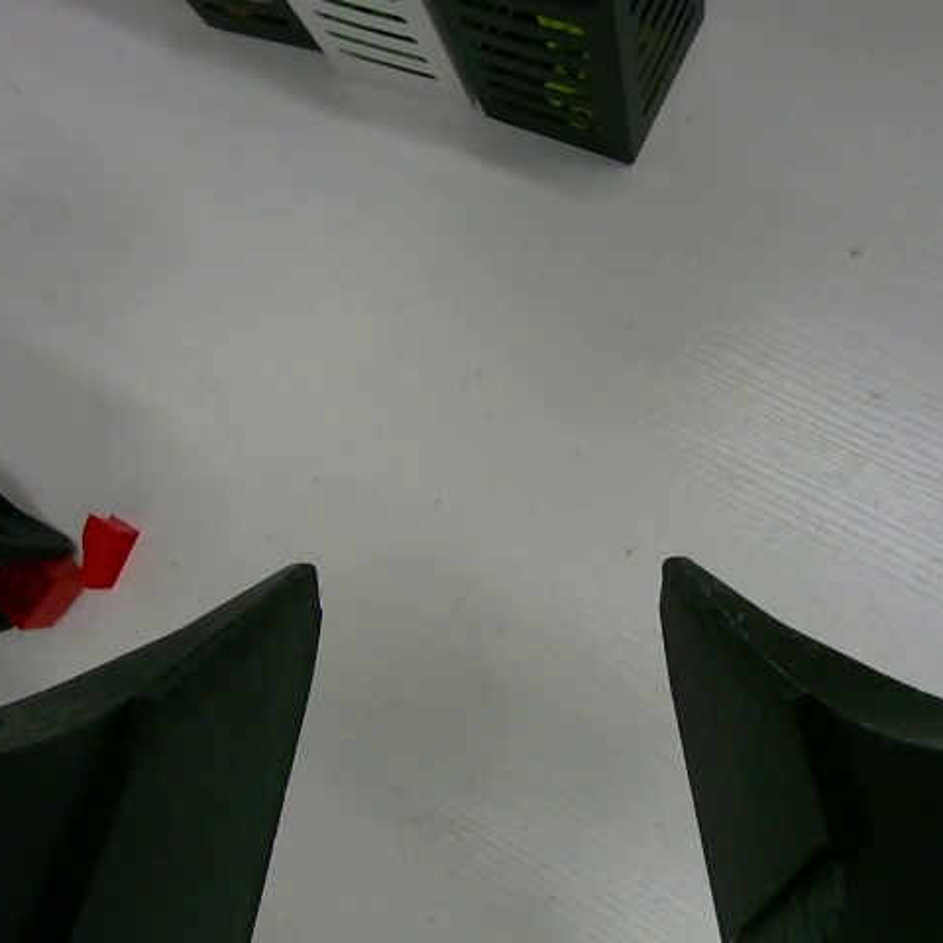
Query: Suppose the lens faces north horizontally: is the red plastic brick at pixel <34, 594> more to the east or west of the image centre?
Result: West
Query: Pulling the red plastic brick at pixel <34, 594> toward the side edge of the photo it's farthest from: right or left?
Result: Right
